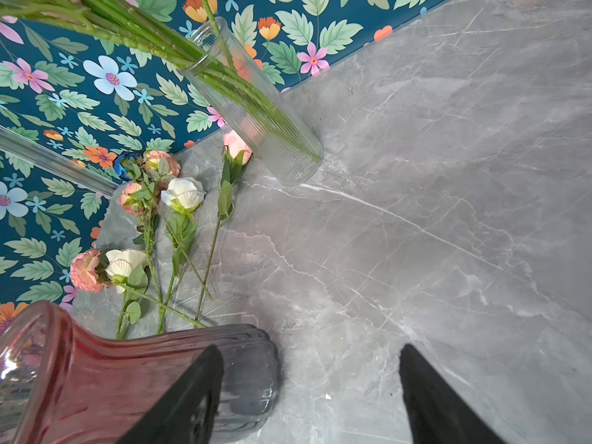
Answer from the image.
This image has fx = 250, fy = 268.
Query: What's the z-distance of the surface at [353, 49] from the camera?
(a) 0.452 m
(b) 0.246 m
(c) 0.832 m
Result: a
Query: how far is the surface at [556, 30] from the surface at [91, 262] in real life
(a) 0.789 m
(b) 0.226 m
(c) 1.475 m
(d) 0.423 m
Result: a
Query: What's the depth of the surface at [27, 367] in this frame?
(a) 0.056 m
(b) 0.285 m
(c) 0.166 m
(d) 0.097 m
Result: c
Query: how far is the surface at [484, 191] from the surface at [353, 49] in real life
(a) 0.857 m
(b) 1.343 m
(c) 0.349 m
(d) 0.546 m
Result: c
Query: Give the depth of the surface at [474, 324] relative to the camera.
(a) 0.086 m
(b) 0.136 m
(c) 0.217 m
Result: c
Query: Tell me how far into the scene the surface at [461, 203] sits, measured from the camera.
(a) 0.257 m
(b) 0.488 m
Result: a
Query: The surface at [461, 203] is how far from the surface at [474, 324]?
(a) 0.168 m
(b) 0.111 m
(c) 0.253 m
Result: b
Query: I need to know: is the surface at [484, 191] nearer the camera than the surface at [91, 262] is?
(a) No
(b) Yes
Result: b
